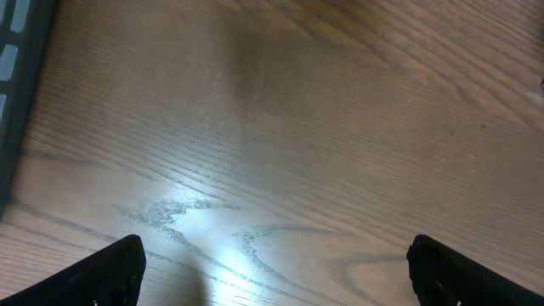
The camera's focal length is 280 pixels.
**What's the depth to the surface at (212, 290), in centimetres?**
~29.7 centimetres.

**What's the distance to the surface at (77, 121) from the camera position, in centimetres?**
~25.5 centimetres.

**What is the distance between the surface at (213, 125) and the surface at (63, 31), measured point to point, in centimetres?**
~15.5 centimetres.

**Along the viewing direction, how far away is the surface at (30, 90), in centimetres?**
~24.2 centimetres.

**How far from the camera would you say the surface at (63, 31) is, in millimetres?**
~243 millimetres.

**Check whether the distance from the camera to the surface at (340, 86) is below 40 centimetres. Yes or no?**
Yes.

